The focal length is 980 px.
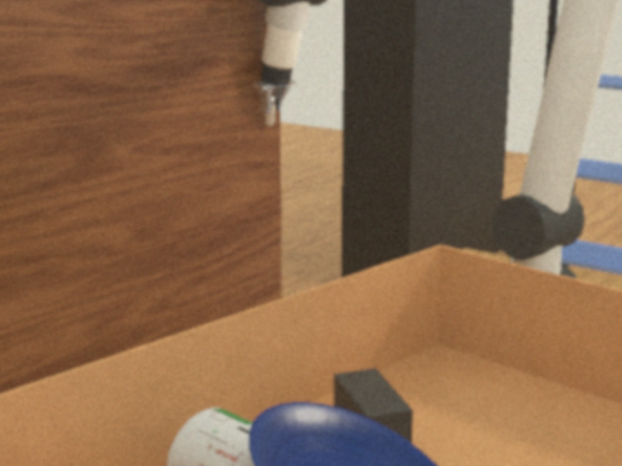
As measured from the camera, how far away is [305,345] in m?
0.96

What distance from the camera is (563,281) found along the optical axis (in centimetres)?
98.4

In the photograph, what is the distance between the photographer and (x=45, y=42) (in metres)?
1.25

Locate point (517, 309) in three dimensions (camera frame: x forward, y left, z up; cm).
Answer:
(103.3, -22.1, -8.2)

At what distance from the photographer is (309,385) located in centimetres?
97.2

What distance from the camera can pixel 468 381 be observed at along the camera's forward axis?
1020 mm

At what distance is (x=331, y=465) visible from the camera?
2.379 feet

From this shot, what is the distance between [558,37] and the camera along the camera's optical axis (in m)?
1.15

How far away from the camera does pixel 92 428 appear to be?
0.79 meters

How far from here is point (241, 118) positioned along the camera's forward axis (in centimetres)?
157.9
